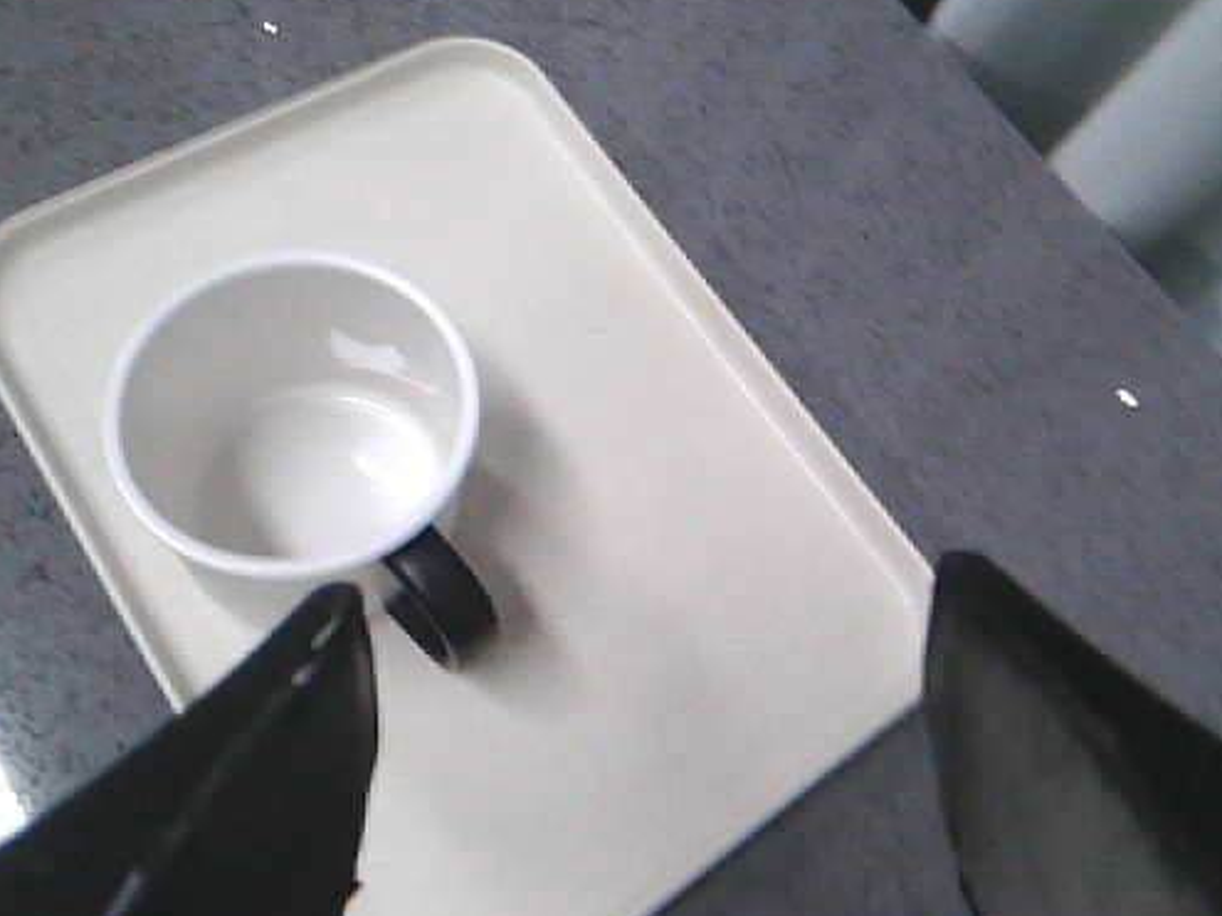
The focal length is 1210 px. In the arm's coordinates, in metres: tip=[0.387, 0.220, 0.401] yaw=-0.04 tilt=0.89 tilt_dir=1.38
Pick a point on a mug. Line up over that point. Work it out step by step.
Mug: at (292, 406)
Going straight down, the gripper lands at: (502, 909)
Gap right in the image ~ -0.078 m
Gap up in the image ~ 0.151 m
Image right, in the arm's axes = (cos(yaw), sin(yaw)) = (cos(-0.04), sin(-0.04)) = (0.999, -0.040)
Image up, in the arm's axes = (-sin(yaw), cos(yaw)) = (0.040, 0.999)
Move = gap right * image right + gap up * image up = -0.078 * (0.999, -0.040) + 0.151 * (0.040, 0.999) = (-0.072, 0.154) m
New position = tip + move = (0.387, 0.220) + (-0.072, 0.154) = (0.315, 0.374) m
Length of the move = sqrt((-0.072)**2 + 0.154**2) = 0.170 m
Lined up already (within 0.02 m)? 0.170 >= 0.02, so no
